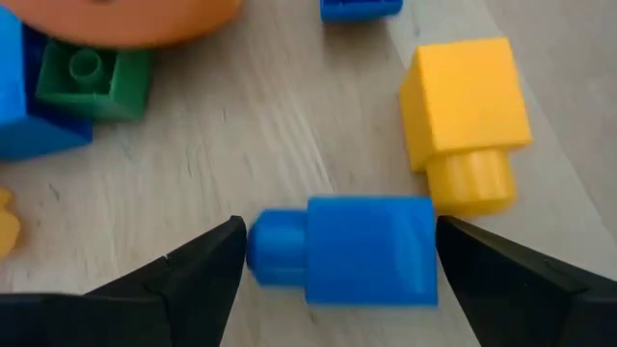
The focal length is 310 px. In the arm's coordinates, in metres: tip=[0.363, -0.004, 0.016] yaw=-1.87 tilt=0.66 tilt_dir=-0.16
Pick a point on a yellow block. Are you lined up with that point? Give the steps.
Yellow block: at (466, 123)
Going straight down, the gripper lands at: (340, 228)
Offset right in the image: about 0.041 m
Offset up in the image: about 0.030 m
Image right, in the arm's axes = (cos(yaw), sin(yaw)) = (cos(-1.87), sin(-1.87)) = (-0.295, -0.956)
Image up, in the arm's axes = (-sin(yaw), cos(yaw)) = (0.956, -0.295)
Move = offset right * image right + offset up * image up = 0.041 * (-0.295, -0.956) + 0.030 * (0.956, -0.295) = (0.017, -0.048) m
Goal = tip + move = (0.363, -0.004) + (0.017, -0.048) = (0.380, -0.052) m
Distance to move = sqrt(0.017^2 + (-0.048)^2) = 0.051 m
Lined up (within 0.02 m)? 0.051 >= 0.02, so no
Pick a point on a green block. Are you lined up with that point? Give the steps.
Green block: at (93, 80)
Going straight down, the gripper lands at: (340, 228)
Offset right in the image: about -0.095 m
Offset up in the image: about 0.057 m
Image right, in the arm's axes = (cos(yaw), sin(yaw)) = (cos(-1.87), sin(-1.87)) = (-0.295, -0.956)
Image up, in the arm's axes = (-sin(yaw), cos(yaw)) = (0.956, -0.295)
Move = offset right * image right + offset up * image up = -0.095 * (-0.295, -0.956) + 0.057 * (0.956, -0.295) = (0.083, 0.074) m
Goal = tip + move = (0.363, -0.004) + (0.083, 0.074) = (0.446, 0.070) m
Distance to move = sqrt(0.083^2 + 0.074^2) = 0.111 m
Lined up (within 0.02 m)? 0.111 >= 0.02, so no
